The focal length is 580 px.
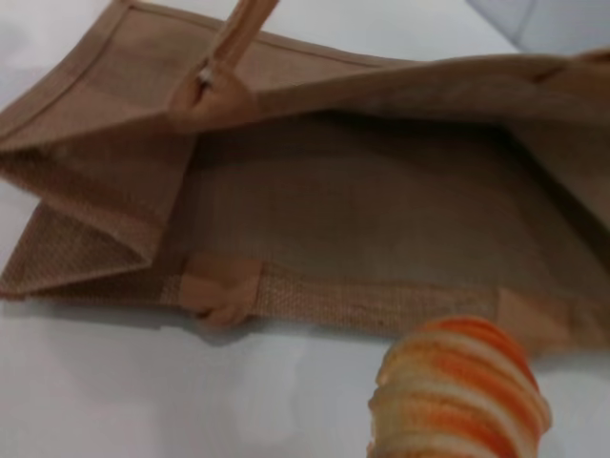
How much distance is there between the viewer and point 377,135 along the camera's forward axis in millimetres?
378

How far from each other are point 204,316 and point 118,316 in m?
0.04

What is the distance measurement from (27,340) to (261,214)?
4.98 inches

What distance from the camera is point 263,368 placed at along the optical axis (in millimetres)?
266

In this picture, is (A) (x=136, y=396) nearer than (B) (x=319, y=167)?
Yes

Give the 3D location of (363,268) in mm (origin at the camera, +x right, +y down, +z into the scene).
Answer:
(27, 20, 300)

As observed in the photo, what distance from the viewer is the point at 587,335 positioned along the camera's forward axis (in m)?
0.30

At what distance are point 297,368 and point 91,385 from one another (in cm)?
8.9

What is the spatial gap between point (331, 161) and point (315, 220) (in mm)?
52

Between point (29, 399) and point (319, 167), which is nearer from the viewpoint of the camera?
point (29, 399)

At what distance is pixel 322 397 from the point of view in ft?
0.86

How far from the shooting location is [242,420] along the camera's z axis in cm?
24.9

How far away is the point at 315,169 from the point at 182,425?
0.17 metres

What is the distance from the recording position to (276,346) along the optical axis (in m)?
0.27

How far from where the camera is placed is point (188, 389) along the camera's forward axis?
0.827ft

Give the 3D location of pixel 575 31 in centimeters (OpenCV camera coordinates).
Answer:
(23.2, -17.5, 51.3)

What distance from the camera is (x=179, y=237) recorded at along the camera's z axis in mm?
291

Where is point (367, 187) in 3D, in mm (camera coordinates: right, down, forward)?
(33, -26, 343)

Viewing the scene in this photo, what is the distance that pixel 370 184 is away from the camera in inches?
13.56
